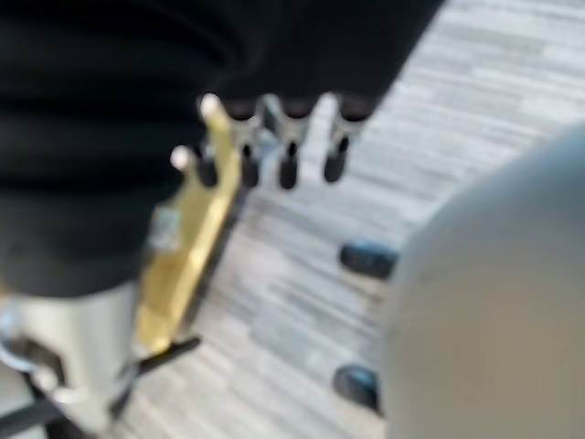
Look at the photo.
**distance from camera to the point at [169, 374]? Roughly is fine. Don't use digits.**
Seventy-one centimetres

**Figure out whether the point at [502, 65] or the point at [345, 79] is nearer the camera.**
The point at [345, 79]

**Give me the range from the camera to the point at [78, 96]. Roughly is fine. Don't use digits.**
Five centimetres

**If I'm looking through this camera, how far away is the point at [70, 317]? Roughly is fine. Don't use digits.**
Nine centimetres

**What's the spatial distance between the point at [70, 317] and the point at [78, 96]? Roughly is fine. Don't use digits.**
Seven centimetres

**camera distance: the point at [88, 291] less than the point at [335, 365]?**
Yes

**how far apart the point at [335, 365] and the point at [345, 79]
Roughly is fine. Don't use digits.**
Sixty centimetres

